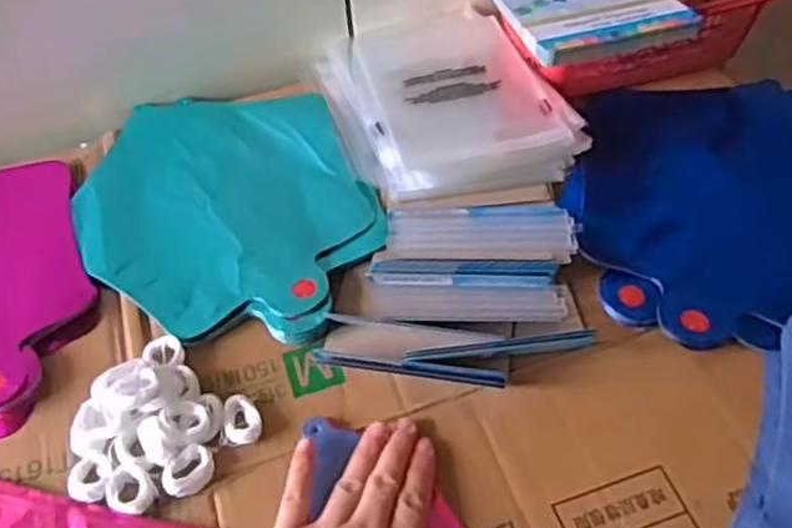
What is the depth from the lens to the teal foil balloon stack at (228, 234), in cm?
57.3
